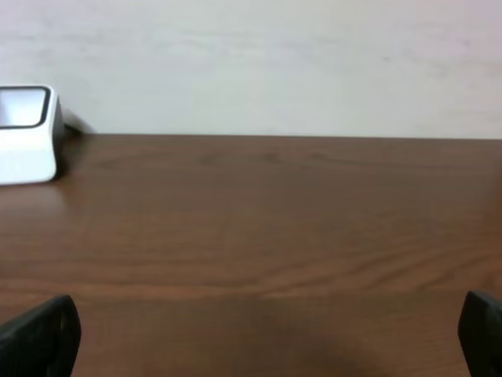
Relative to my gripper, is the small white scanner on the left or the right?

left

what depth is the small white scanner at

0.423 m

